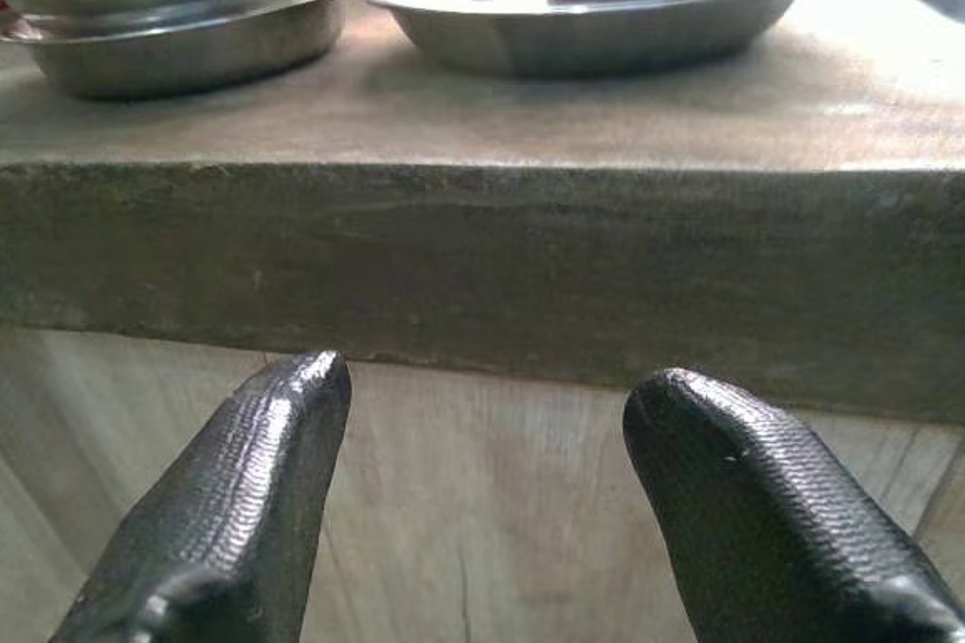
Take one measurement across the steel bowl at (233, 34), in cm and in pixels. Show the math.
True span ≈ 13.7 cm
Opposite edges: (40, 66), (343, 17)
Span in the image = √((343 − 40)² + (66 − 17)²) = 307 px
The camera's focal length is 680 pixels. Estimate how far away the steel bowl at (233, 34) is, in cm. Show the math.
Distance from the camera = focal length × true span / span in the image = 680 × 13.7 / 307 = 30.3 cm
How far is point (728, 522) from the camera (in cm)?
7.4
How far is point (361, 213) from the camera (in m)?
0.214
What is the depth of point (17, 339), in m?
0.325
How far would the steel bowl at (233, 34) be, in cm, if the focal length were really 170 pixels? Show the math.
Distance from the camera = focal length × true span / span in the image = 170 × 13.7 / 307 = 7.6 cm
